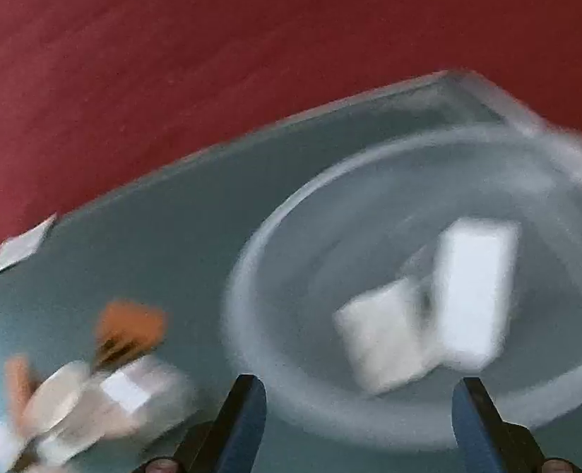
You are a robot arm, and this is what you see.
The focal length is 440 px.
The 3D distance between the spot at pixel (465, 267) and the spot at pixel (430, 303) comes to 2.3 cm.
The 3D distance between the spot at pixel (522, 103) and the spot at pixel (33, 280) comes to 72.6 cm.
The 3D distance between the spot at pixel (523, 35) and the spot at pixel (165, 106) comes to 53.4 cm.
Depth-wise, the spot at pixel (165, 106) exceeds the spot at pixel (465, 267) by 42.7 cm.
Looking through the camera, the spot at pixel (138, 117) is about 60.8 cm away.
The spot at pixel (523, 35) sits 52.7 cm from the camera.
